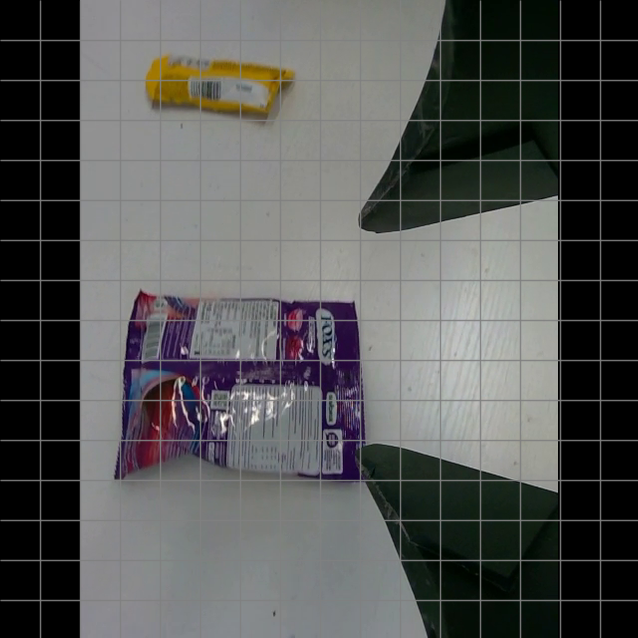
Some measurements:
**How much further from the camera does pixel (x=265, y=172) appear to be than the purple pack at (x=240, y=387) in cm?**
8.8 centimetres

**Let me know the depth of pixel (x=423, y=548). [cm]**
8.4 centimetres

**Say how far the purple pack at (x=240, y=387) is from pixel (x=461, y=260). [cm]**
21.0 centimetres

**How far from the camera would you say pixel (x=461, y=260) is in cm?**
33.1 centimetres

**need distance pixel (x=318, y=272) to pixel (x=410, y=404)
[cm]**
12.8 centimetres

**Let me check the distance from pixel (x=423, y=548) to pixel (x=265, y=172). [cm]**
33.5 centimetres

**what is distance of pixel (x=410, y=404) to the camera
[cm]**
29.5 centimetres

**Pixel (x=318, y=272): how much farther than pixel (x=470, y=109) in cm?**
26.0 centimetres

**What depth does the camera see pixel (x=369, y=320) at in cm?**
31.4 centimetres

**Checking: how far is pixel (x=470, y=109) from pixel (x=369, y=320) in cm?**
25.1 centimetres

